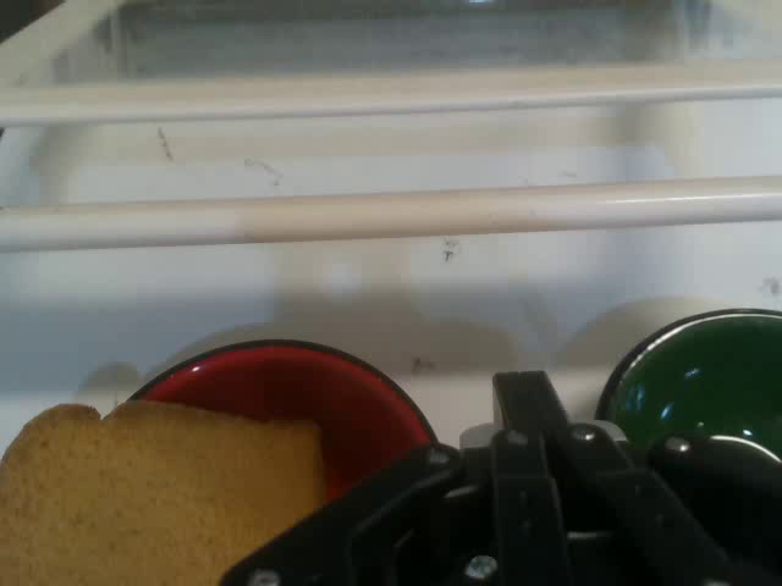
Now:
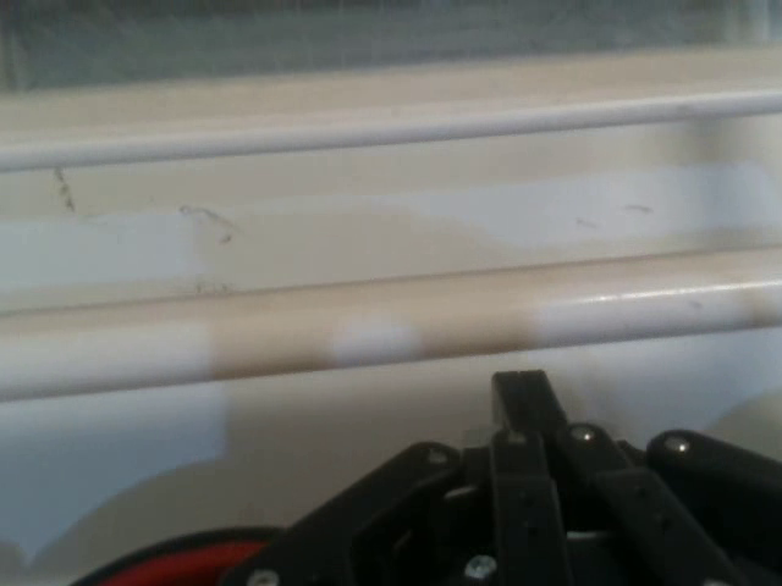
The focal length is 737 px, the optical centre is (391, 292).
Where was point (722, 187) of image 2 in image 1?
[632, 161]
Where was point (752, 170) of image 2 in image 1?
[656, 150]
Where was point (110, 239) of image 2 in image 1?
[196, 180]
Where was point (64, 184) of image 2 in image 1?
[164, 141]
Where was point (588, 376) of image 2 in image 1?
[515, 284]
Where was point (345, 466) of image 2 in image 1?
[346, 331]
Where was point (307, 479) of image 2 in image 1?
[321, 337]
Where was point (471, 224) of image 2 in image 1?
[447, 180]
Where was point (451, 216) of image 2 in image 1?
[434, 174]
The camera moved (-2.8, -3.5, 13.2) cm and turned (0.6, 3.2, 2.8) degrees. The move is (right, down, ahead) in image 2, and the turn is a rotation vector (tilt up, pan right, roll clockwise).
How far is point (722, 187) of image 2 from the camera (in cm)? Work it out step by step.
Match in image 1: (632, 161)
Lens distortion: small
With the camera's turn undone = (632, 161) rotated by (-0.6, -3.2, -2.8) degrees = (580, 161)
Disparity in x = 580 - 722 = -142 px
Pixels from centre = 580 - 391 = 189 px
Depth = (focal length * move right - pixels from centre * move ahead) / disparity = (737 * (-2.8) - 189 * 13.2) / (-142) = (-2063.6 - 2494.8) / (-142) = -4558.4 / (-142) = 32.1 cm
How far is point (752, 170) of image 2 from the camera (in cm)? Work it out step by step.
Match in image 1: (656, 150)
Lens distortion: small
With the camera's turn undone = (656, 150) rotated by (-0.6, -3.2, -2.8) degrees = (603, 149)
Disparity in x = 603 - 752 = -149 px
Pixels from centre = 603 - 391 = 212 px
Depth = (focal length * move right - pixels from centre * move ahead) / disparity = (737 * (-2.8) - 212 * 13.2) / (-149) = (-2063.6 - 2798.4) / (-149) = -4862 / (-149) = 32.6 cm
